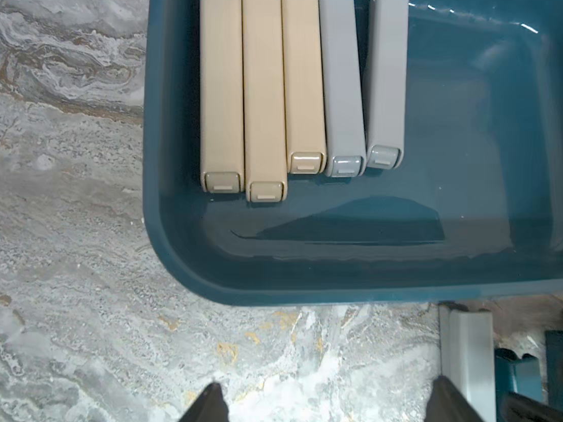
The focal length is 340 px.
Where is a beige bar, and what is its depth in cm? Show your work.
Location: (264, 110)
Opposite edges: (243, 91), (283, 90)
Apparent size = √((283 - 243)² + (91 - 90)²) = 40 px
Actual size ≈ 2.5 cm
Distance = focal length · actual size / apparent size = 340 · 2.5 / 40 = 21.2 cm
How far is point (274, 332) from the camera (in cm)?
24.0
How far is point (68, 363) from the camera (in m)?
0.21
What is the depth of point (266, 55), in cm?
22.8
